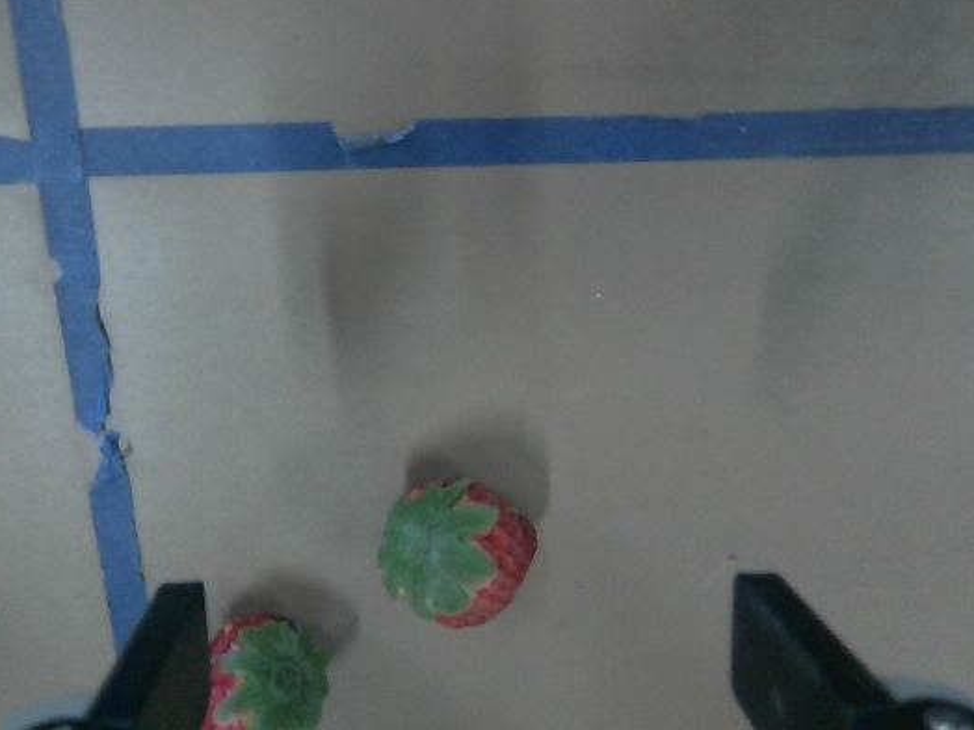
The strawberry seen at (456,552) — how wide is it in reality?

3.0 centimetres

